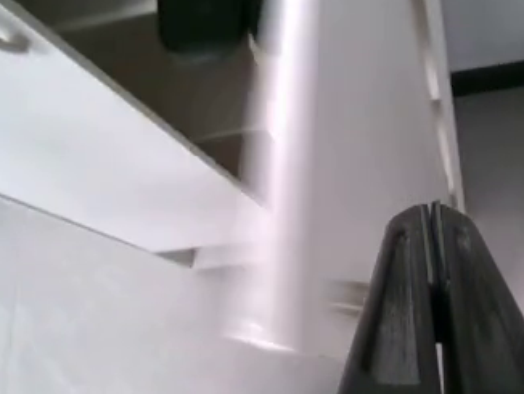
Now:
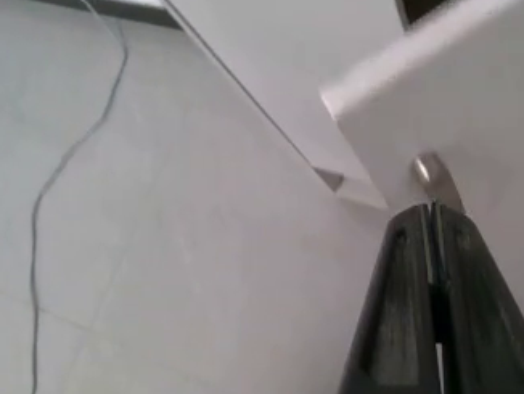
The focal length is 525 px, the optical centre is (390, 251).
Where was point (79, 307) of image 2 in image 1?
out of view
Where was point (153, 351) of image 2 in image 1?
out of view
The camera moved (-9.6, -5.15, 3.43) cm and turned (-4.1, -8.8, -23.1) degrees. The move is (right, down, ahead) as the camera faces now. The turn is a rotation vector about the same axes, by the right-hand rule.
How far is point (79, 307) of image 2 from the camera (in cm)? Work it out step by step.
Match in image 1: out of view, so can't triangulate
Depth ≈ 124.7 cm
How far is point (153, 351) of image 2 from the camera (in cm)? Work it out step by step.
Match in image 1: out of view, so can't triangulate
Depth ≈ 117.6 cm
